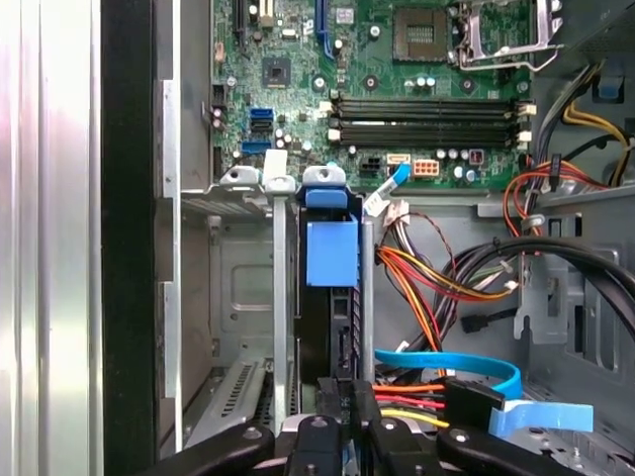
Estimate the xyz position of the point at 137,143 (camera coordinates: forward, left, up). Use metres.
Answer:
(0.144, 0.065, 0.034)

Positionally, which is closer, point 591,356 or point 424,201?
point 591,356

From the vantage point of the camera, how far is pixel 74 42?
31.3 centimetres

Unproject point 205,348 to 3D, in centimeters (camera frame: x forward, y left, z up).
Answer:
(28.7, 8.1, -7.9)

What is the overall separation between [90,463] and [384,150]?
13.33 inches

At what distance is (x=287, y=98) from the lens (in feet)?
0.987

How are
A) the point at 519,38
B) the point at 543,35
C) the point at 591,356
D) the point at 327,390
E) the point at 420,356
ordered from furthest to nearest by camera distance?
the point at 519,38 > the point at 543,35 > the point at 591,356 > the point at 420,356 > the point at 327,390

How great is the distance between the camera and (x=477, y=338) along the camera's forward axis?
321mm

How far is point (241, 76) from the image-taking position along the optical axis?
29.9cm

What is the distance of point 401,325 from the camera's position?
31.7 centimetres

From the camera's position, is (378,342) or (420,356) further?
(378,342)

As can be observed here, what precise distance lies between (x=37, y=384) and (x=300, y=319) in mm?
272

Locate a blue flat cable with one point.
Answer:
(470, 365)

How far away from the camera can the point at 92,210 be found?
0.315 metres

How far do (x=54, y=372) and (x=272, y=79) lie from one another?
0.286m

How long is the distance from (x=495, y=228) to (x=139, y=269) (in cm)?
27.1

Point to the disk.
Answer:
(328, 340)

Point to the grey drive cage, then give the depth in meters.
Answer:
(233, 290), 0.313 meters

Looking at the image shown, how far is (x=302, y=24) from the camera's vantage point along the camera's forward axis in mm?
302

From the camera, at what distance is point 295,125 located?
301mm
